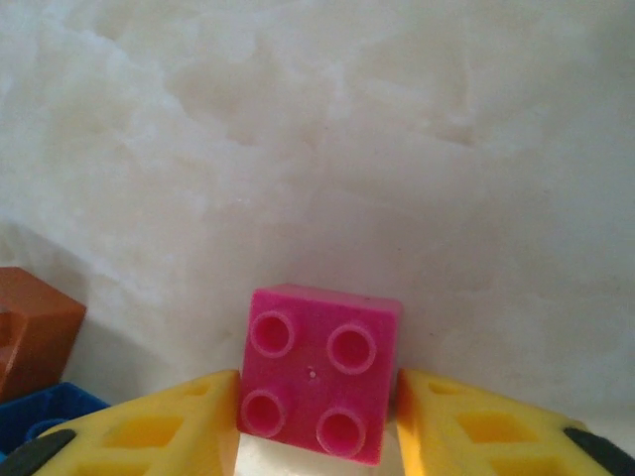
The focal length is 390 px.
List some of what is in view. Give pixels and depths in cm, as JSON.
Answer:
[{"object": "magenta brick", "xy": [319, 372], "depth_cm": 8.2}, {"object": "marble table", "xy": [397, 149], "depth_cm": 9.7}]

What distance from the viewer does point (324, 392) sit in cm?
8.1

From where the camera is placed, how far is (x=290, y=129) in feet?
0.343

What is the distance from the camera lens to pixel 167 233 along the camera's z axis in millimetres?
113

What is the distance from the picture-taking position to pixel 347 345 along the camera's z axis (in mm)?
81

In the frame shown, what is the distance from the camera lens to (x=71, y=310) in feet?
0.373

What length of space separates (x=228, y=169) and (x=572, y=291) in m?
0.090

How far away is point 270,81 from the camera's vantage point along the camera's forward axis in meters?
0.106

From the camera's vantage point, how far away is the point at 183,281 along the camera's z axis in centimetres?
11.1

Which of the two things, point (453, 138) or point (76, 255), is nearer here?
point (453, 138)

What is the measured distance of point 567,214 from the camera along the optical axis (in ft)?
0.286

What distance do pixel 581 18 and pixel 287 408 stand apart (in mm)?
108

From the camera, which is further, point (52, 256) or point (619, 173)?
point (52, 256)

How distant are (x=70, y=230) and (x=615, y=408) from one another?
0.499ft

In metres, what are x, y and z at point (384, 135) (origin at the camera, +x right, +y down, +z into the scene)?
(0.017, -0.027, 0.098)

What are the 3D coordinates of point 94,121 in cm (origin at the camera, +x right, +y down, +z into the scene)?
(-7.0, -3.8, 12.1)
